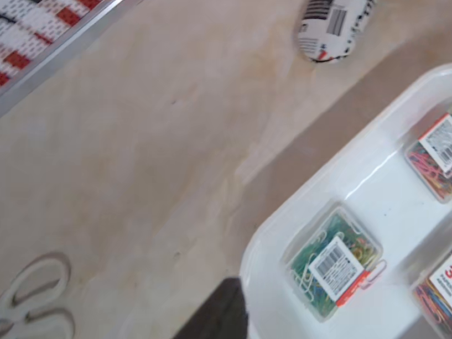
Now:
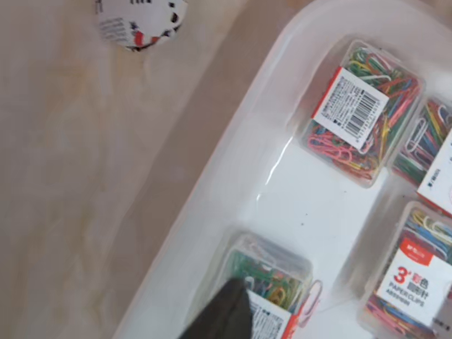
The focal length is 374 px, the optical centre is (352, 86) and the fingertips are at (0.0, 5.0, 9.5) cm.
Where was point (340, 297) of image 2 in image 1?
[397, 278]
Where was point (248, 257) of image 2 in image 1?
[343, 221]
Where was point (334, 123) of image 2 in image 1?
[433, 148]
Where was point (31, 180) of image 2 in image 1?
[216, 119]
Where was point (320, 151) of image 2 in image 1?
[415, 165]
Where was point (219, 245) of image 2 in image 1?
[324, 207]
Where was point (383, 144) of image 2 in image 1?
out of view
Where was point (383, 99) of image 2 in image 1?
out of view
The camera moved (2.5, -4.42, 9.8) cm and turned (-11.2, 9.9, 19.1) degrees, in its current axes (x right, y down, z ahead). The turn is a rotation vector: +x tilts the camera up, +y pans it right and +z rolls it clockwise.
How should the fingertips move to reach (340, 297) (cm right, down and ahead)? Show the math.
In image 1: (397, 278)
Lens distortion: small
Corrected for the turn = (397, 278) rotated by (11.2, -9.9, -19.1) degrees = (376, 179)
Parallax in y = 179 − 297 = -118 px
Pixels from centre = 179 − 86 = 93 px
Depth = (focal length × move down − pixels from centre × move ahead) / parallax = (374 × (-4.42) − 93 × 9.8) / (-118) = (-1653.08 − 911.4) / (-118) = -2564.48 / (-118) = 21.7 cm
Right of the camera ≈ -0.7 cm
Down from the camera ≈ 11.5 cm
Offset = (right, down, depth) − fingertips = (-0.7, 11.5, 21.7) − (0.0, 5.0, 9.5) = (-0.7, 6.5, 12.2) cm
If I closed now, would that point be between the fingertips? no
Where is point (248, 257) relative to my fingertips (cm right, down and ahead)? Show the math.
In image 1: (343, 221)
Lens distortion: small
Corrected for the turn = (343, 221) rotated by (11.2, -9.9, -19.1) degrees = (312, 151)
Parallax in y = 151 − 257 = -106 px
Pixels from centre = 151 − 86 = 65 px
Depth = (focal length × move down − pixels from centre × move ahead) / parallax = (374 × (-4.42) − 65 × 9.8) / (-106) = (-1653.08 − 637) / (-106) = -2290.08 / (-106) = 21.6 cm
Right of the camera ≈ -6.0 cm
Down from the camera ≈ 9.3 cm
Offset = (right, down, depth) − fingertips = (-6.0, 9.3, 21.6) − (0.0, 5.0, 9.5) = (-6.0, 4.3, 12.1) cm
If I closed now, would that point be between the fingertips? no
